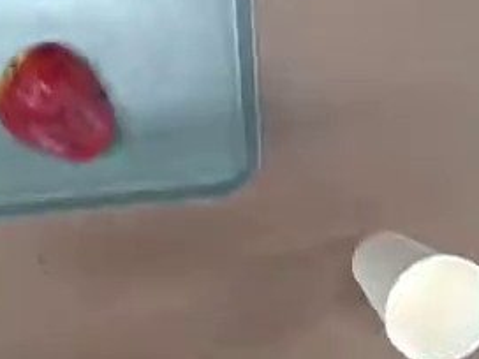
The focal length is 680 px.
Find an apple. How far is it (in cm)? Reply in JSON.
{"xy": [53, 101], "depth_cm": 45.7}
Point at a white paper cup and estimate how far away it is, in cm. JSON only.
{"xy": [427, 301], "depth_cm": 46.3}
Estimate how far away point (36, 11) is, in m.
0.51
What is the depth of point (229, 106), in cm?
53.1
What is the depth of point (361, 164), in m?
0.55
